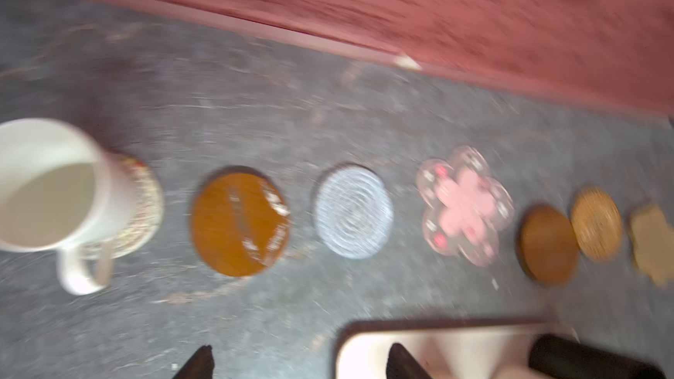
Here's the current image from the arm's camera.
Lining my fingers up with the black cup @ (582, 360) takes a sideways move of 34.9 centimetres to the right.
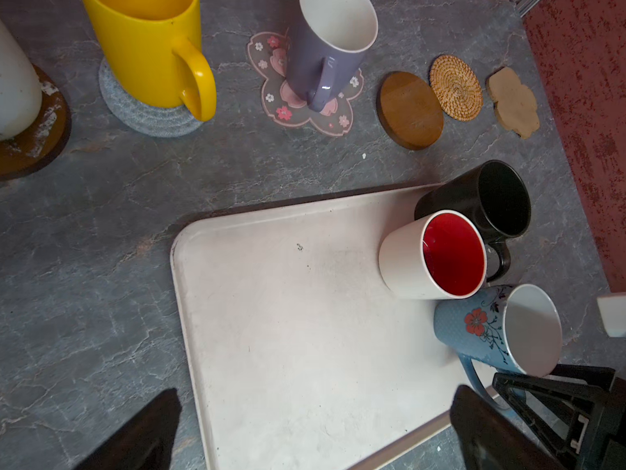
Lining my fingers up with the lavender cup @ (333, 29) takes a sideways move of 2.2 centimetres to the right.
